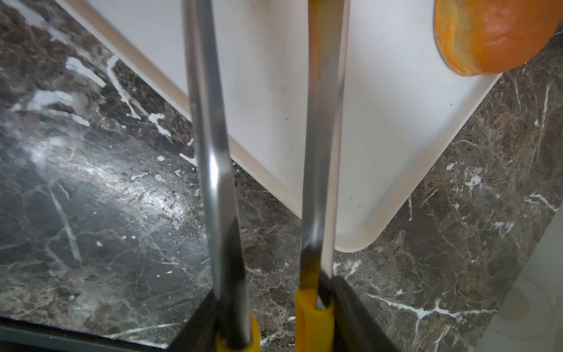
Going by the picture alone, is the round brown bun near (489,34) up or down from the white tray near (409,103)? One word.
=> up
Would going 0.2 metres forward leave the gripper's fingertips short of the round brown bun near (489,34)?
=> No
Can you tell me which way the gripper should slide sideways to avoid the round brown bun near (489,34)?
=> left
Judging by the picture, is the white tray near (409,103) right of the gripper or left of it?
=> right
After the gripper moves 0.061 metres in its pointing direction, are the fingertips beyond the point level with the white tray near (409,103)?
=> No
